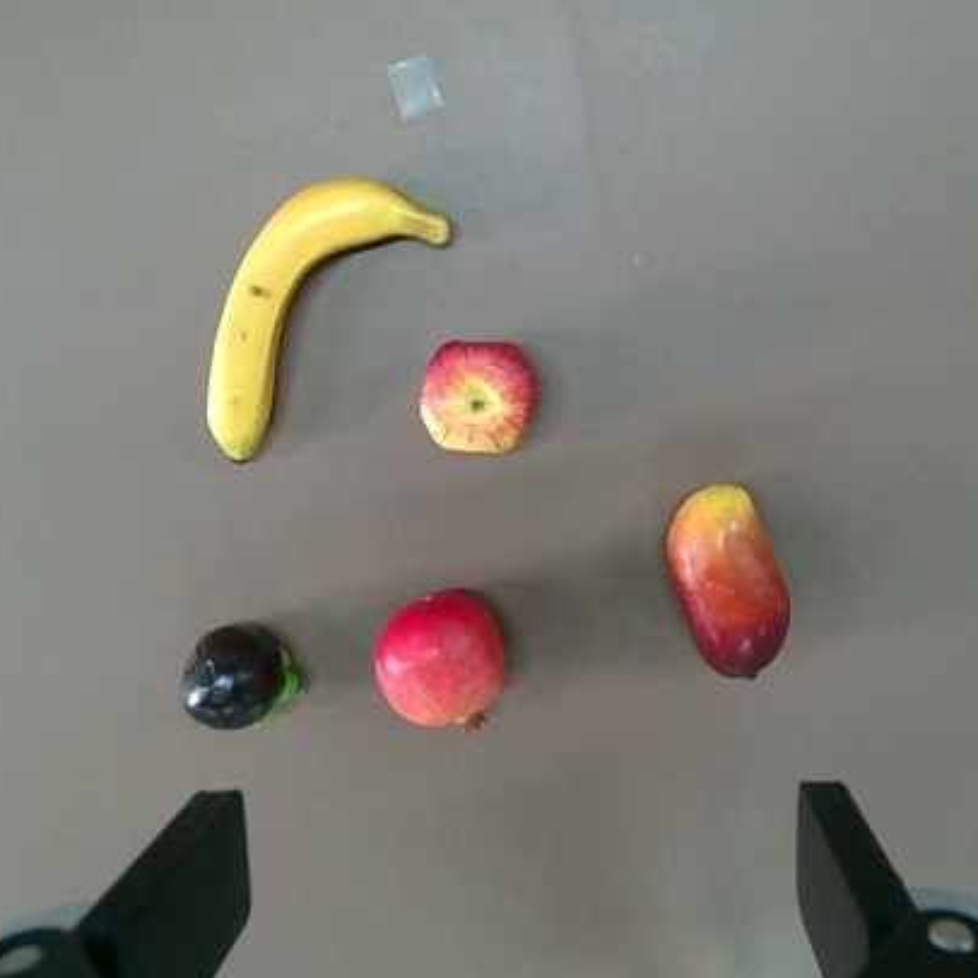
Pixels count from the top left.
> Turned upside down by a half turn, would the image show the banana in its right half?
yes
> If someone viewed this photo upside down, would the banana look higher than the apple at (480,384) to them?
no
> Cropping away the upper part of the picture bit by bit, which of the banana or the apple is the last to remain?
the apple
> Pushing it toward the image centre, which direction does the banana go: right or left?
right
